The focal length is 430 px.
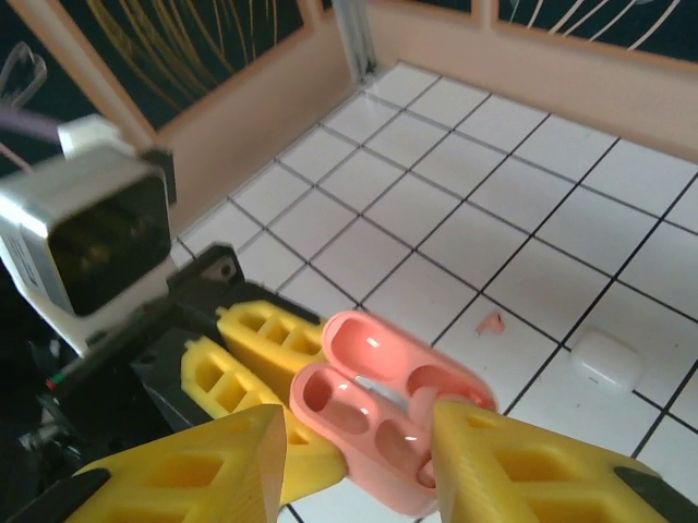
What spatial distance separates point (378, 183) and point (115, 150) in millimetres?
509

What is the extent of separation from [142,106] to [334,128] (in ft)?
0.958

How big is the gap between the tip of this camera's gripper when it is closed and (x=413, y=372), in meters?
0.044

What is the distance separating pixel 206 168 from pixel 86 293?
0.632 metres

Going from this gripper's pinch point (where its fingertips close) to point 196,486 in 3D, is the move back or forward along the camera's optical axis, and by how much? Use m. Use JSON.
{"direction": "back", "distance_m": 0.020}

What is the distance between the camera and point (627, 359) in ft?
1.303

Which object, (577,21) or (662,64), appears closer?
(662,64)

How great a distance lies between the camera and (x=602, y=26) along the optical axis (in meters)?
0.498

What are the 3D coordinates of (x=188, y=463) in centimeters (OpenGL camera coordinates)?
(-2.7, -3.3, -7.1)

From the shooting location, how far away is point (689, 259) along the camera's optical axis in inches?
17.85

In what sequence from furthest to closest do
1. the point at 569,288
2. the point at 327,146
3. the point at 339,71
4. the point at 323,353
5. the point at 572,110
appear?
the point at 339,71
the point at 327,146
the point at 572,110
the point at 569,288
the point at 323,353

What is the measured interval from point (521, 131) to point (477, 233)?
0.193 meters

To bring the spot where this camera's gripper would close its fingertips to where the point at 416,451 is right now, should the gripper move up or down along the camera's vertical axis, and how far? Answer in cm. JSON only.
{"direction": "down", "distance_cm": 2.2}

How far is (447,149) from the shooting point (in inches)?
24.80

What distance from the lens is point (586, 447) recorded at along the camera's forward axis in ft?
0.225

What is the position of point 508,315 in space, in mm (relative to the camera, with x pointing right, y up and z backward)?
(174, -54, -468)

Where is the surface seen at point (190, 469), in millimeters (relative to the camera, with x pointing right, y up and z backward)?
(-27, -34, -72)

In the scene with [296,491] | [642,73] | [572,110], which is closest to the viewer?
[296,491]

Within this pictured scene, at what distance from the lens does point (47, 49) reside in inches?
19.80

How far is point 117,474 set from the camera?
0.063 metres

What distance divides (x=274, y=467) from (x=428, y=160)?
1.938 feet

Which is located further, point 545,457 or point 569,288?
point 569,288

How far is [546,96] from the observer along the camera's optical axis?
61.4cm

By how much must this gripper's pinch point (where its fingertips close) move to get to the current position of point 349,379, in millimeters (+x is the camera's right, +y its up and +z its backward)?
(-2, -3, -49)

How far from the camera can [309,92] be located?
0.790m

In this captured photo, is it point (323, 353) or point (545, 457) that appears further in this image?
point (323, 353)

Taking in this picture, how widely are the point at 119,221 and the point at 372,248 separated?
44.7cm
